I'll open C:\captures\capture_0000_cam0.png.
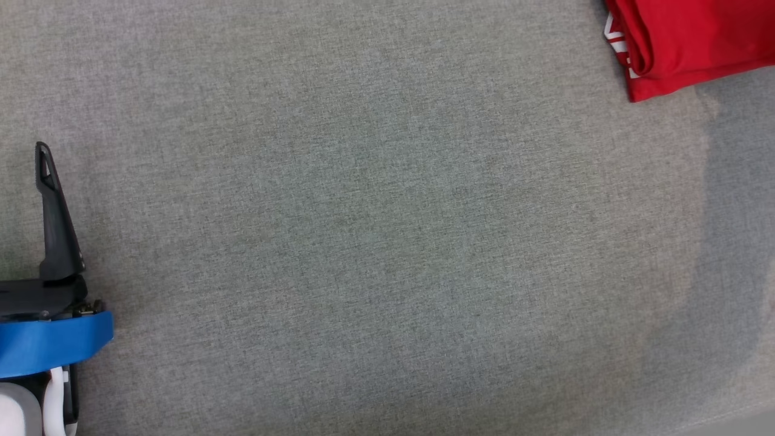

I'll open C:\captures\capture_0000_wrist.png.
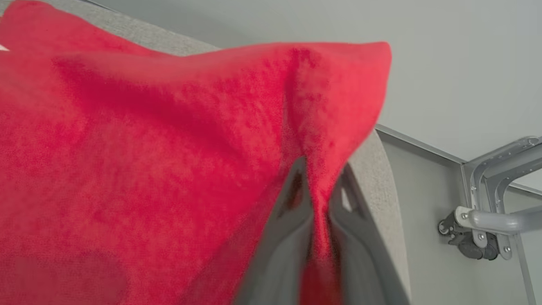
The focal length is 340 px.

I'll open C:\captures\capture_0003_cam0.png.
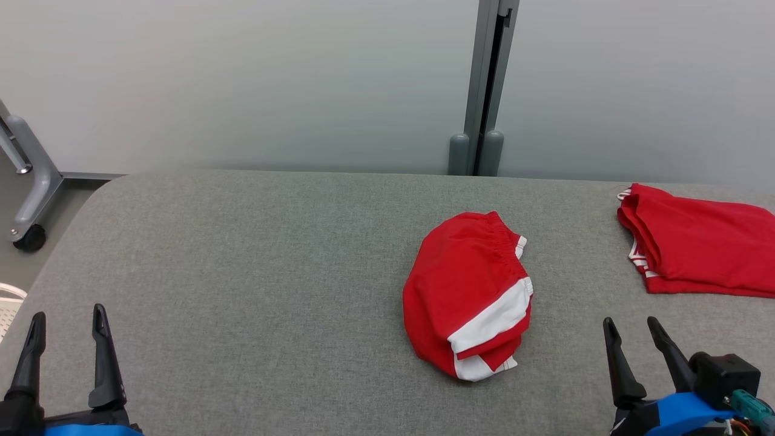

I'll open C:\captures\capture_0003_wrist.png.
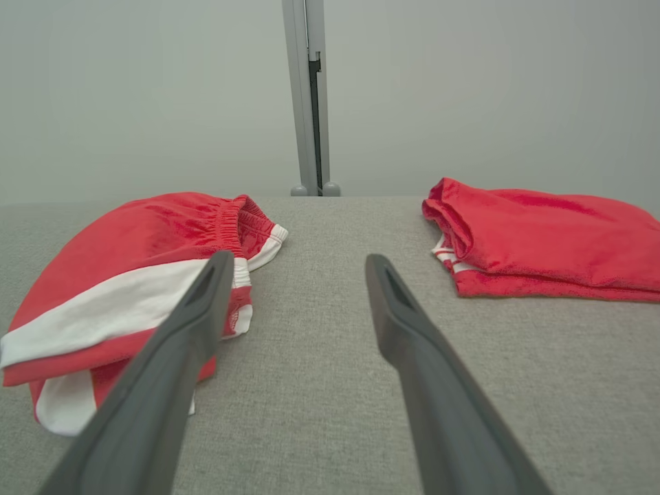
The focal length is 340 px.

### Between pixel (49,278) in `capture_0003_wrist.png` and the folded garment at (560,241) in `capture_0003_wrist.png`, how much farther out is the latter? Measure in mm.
Just about 94 mm.

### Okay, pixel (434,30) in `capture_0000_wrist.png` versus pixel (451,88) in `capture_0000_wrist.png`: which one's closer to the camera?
That would be pixel (434,30) in `capture_0000_wrist.png`.

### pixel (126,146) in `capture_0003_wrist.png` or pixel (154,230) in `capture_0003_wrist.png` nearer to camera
Pixel (154,230) in `capture_0003_wrist.png`, it seems.

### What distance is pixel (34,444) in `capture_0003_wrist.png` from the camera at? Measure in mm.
Estimated at 183 mm.

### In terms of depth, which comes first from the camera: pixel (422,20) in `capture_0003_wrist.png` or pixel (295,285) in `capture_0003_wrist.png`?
Should be pixel (295,285) in `capture_0003_wrist.png`.

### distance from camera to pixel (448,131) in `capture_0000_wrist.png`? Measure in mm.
661 mm, roughly.

